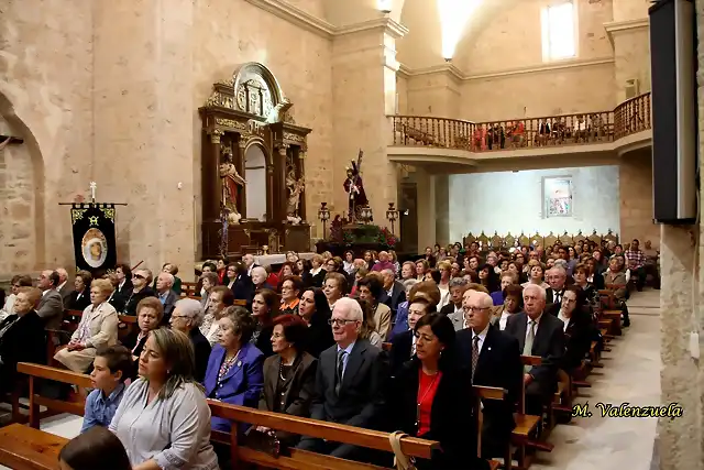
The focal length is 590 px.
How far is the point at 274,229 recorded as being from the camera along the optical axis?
14516 millimetres

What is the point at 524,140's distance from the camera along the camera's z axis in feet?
58.6

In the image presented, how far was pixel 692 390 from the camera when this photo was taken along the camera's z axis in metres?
3.24

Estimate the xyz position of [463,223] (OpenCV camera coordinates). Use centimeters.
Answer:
(440, -43, 2309)

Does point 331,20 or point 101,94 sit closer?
point 101,94

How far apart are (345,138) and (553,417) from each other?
45.0 feet

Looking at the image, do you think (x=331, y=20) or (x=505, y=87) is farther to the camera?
(x=505, y=87)

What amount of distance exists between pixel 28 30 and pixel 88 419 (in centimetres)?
895

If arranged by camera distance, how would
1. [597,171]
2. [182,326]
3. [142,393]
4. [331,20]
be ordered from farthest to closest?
1. [597,171]
2. [331,20]
3. [182,326]
4. [142,393]

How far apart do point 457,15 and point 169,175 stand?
46.9 feet

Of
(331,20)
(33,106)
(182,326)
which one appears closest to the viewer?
(182,326)

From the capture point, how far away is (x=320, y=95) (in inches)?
683

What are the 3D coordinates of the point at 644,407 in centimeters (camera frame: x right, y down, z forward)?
(253, 150, 508)

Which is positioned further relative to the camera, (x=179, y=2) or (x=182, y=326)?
(x=179, y=2)

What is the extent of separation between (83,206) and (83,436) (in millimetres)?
9054

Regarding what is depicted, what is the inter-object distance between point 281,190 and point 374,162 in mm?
3465

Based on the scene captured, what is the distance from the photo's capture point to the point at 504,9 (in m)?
22.2

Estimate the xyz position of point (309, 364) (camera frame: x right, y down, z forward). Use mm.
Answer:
(-256, 785, 3543)

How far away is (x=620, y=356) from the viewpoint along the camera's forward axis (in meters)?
7.22

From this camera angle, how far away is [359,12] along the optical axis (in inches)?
678

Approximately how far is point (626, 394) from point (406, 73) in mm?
17406

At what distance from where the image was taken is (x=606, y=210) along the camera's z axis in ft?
69.2

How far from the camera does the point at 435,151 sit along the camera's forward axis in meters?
17.1
